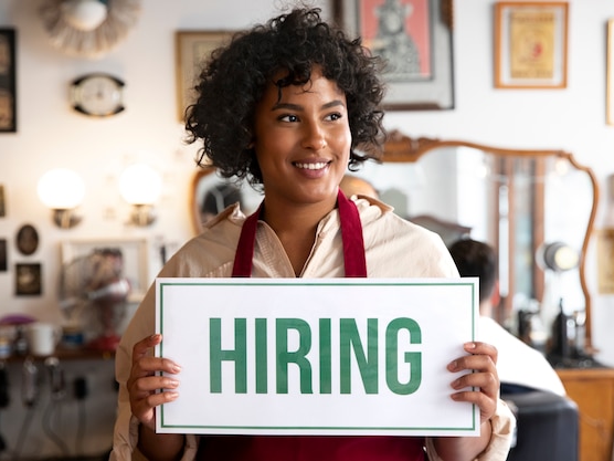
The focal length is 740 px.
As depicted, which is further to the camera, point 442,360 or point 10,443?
point 10,443

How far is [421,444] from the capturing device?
131 centimetres

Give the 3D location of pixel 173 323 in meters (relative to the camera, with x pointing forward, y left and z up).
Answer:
(1.22, 0.22, -0.15)

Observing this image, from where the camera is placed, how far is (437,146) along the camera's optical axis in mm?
3907

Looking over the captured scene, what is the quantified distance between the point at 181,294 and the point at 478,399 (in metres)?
0.51

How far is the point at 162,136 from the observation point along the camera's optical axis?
12.8 ft

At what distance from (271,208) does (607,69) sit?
10.4ft

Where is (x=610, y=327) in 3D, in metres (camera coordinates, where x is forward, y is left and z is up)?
(3.98, -1.64, -0.53)

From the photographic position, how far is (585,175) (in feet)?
12.9

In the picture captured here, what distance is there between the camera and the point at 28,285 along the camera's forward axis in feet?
12.8

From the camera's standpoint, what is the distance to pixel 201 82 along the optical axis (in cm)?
152

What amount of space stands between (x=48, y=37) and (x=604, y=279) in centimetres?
320

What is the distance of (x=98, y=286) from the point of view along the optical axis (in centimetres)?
371

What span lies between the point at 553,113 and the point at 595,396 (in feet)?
4.89

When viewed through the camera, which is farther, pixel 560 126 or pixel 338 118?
pixel 560 126

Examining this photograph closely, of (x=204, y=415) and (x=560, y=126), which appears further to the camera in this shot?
(x=560, y=126)

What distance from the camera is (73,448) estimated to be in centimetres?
396

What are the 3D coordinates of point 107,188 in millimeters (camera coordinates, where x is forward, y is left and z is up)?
(3912, 1052, 221)

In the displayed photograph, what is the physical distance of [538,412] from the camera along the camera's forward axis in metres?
2.07

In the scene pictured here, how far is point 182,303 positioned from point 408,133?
9.48 ft

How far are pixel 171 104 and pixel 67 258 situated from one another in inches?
38.4
